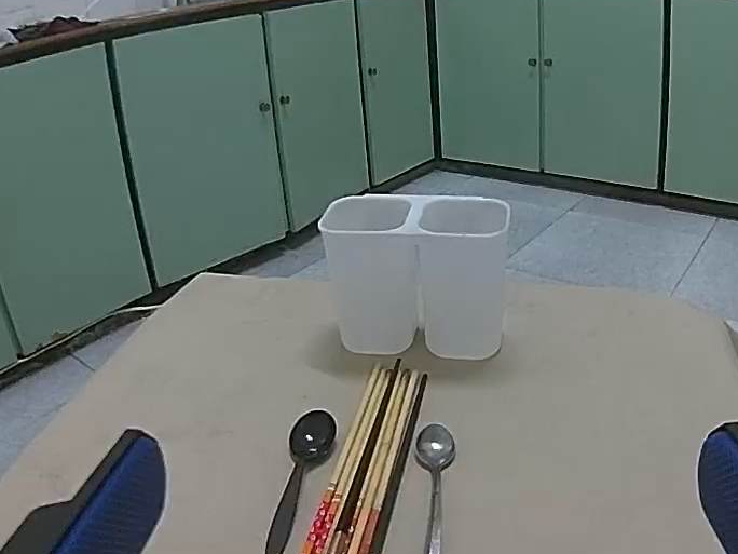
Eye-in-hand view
1. Which of the silver spoon at (434, 448) or the black spoon at (314, 433) does not have the other one to its left, from the camera's view?
the black spoon
2. Rotate the picture so its right edge becomes the top. Is the silver spoon at (434, 448) now above or below the black spoon at (314, 433)?
above
